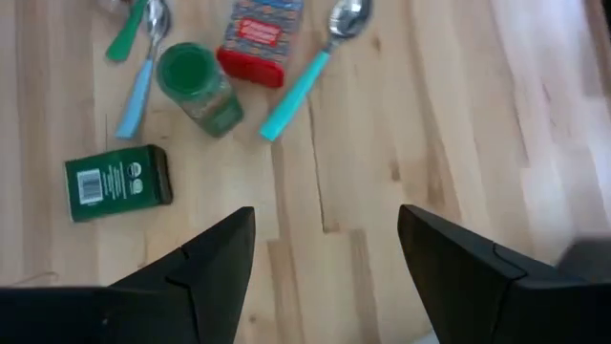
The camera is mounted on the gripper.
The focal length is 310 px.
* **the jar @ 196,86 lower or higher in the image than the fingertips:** higher
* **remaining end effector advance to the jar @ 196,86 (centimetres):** 12.8
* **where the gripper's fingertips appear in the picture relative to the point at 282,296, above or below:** above
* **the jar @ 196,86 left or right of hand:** left
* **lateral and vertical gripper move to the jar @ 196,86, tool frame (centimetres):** 8.7 to the left and 3.4 up
